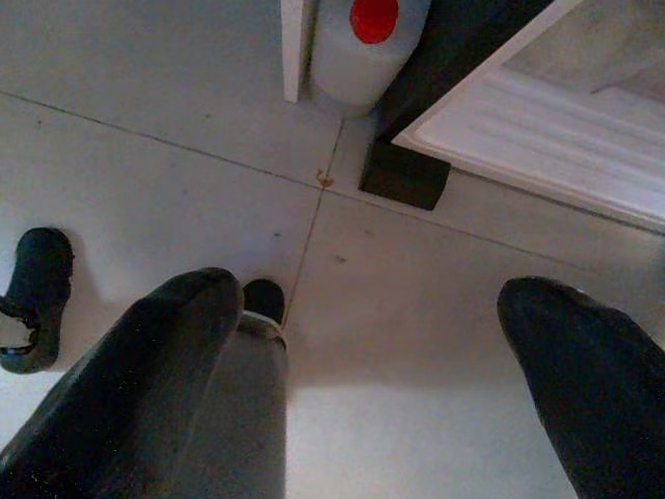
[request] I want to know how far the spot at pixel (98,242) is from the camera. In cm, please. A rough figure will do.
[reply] 55
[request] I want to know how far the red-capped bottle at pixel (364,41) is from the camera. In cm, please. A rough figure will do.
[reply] 38
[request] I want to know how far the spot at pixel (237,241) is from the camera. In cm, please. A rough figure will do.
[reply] 56
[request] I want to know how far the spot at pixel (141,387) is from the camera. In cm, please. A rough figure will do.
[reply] 6
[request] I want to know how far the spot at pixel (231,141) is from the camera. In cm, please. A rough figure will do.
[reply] 55
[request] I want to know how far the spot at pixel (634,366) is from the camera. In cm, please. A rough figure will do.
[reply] 7
